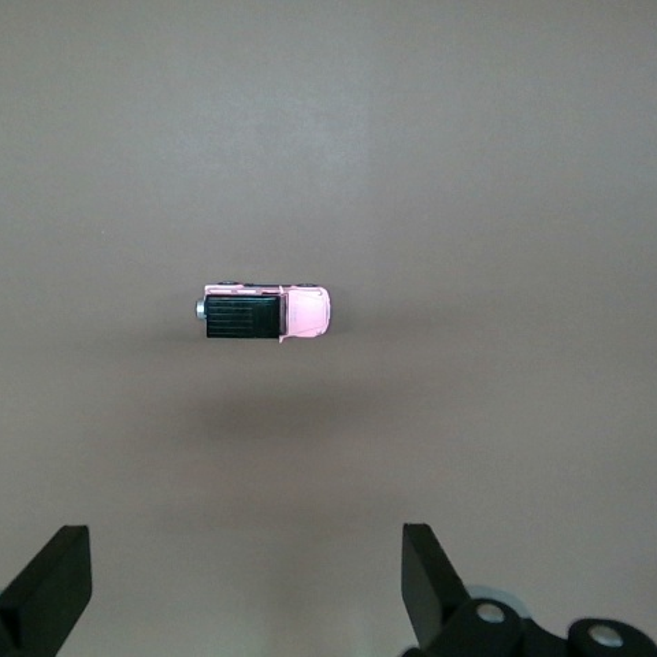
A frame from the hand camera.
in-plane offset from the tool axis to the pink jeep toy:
Left by 3.2 centimetres, up by 5.7 centimetres.
